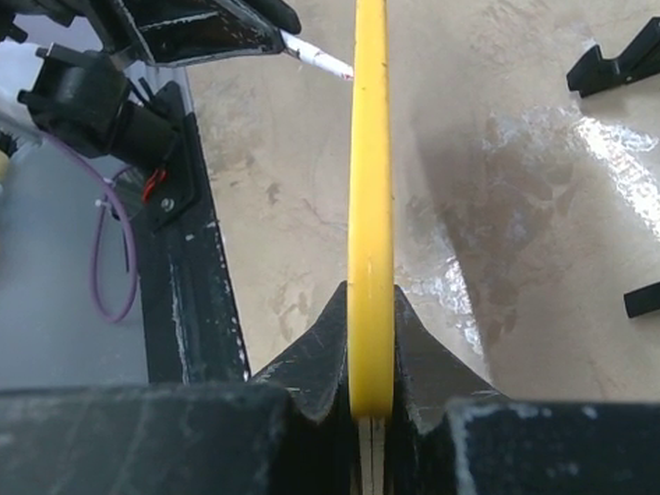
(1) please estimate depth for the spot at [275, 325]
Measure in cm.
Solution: 45.3
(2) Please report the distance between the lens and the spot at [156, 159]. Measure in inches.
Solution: 23.8
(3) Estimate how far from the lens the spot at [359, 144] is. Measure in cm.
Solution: 8.2
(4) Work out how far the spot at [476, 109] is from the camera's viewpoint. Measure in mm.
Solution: 396
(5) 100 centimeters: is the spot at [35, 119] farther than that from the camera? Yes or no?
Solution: No.
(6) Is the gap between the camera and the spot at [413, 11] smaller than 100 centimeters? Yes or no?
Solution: Yes.
